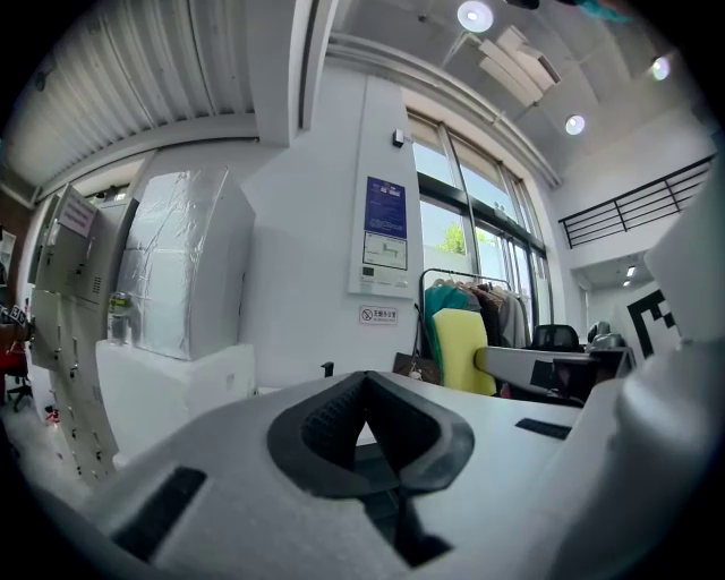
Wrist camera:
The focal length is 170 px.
Is the scrubber at pixel (x=463, y=350) at a shallower depth than the spot at pixel (x=431, y=274)? Return a boolean.
True
Which is at less depth: the spot at pixel (x=210, y=272) or the spot at pixel (x=428, y=198)?
The spot at pixel (x=210, y=272).
Need to know if the spot at pixel (x=500, y=365) is further from the camera than the spot at pixel (x=425, y=401). Return a boolean.
True
Would you say the spot at pixel (x=359, y=212) lies more than 60 centimetres from where the camera is? Return a boolean.
True
What's the range from the camera to the spot at pixel (x=330, y=321)? A rough figure will do. Write numbers in words.
Ninety-three centimetres.
how far away is the scrubber at pixel (x=463, y=350) from the spot at pixel (x=210, y=272)
A rough figure will do. Write numbers in words.
Seventy-two centimetres.
